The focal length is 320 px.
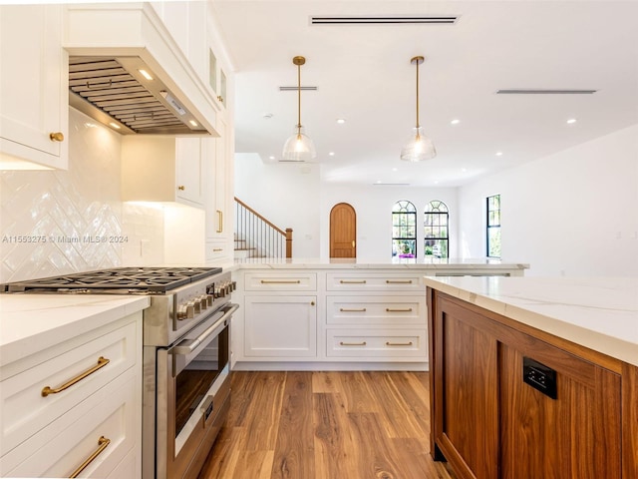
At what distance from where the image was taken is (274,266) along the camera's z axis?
2621mm

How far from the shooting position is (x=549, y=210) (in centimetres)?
631

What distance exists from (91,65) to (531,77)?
375 cm

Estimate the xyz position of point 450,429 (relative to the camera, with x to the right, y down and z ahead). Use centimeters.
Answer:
(58, 85, 141)

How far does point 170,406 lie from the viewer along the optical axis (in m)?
1.09

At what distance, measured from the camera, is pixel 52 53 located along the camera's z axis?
0.97 metres

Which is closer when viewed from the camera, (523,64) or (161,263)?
(161,263)

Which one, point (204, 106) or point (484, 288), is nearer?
point (484, 288)

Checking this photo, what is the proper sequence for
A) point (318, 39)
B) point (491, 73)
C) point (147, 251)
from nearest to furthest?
point (147, 251) → point (318, 39) → point (491, 73)

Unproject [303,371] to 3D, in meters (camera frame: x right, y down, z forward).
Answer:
(-0.13, 1.12, 2.68)

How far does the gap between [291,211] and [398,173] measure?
300 centimetres

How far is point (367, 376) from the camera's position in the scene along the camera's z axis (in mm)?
2590

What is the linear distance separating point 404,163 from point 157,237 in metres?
5.90

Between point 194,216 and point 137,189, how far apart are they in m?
0.48

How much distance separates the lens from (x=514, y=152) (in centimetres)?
609

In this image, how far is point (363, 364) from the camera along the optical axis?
8.84 feet

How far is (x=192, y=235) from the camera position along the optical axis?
2.29m

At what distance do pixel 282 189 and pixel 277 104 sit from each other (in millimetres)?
3216

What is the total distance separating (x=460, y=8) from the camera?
220cm

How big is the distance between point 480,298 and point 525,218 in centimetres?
720

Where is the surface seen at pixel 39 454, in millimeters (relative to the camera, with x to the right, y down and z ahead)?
(-574, 441, 651)

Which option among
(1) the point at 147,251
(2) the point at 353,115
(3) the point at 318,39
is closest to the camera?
(1) the point at 147,251

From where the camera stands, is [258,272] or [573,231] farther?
[573,231]
